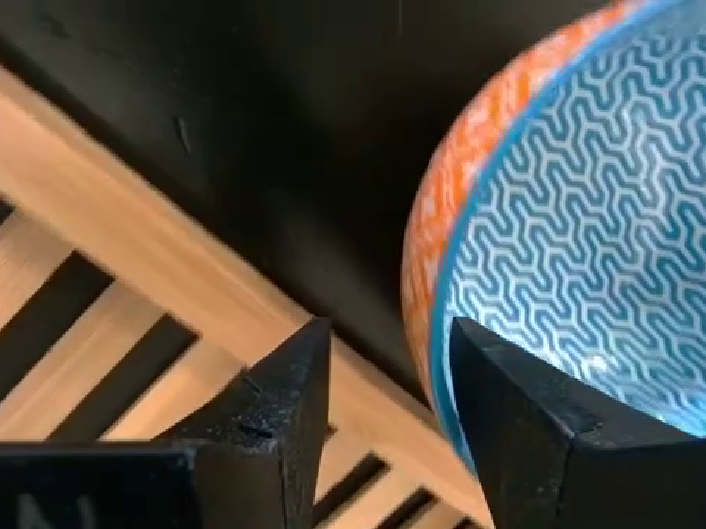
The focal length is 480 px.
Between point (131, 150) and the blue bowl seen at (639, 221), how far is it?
approx 0.136 metres
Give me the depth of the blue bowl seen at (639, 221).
It's roughly 0.133 metres from the lens.
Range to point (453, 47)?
Depth: 0.124 metres.
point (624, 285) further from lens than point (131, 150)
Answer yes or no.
yes
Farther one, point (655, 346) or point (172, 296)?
Point (655, 346), I'd say.
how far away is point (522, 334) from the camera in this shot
That's 0.131 metres.
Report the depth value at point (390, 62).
It's about 0.122 metres away.
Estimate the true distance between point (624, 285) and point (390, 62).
Just about 0.092 metres.
